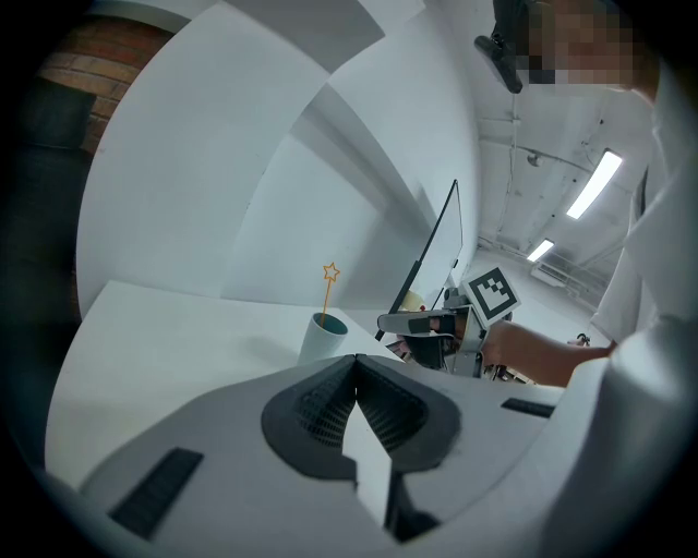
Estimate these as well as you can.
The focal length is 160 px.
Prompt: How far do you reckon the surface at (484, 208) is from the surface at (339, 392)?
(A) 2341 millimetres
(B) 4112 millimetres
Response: (B)

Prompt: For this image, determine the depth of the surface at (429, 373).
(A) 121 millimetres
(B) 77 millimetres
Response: (B)

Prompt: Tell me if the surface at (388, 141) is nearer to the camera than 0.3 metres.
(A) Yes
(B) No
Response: (B)

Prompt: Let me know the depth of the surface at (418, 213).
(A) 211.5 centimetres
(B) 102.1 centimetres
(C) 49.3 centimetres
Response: (B)

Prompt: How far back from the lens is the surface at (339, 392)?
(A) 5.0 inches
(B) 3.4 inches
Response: (B)

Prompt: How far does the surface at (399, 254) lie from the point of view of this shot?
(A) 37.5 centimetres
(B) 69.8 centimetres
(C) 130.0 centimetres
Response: (C)

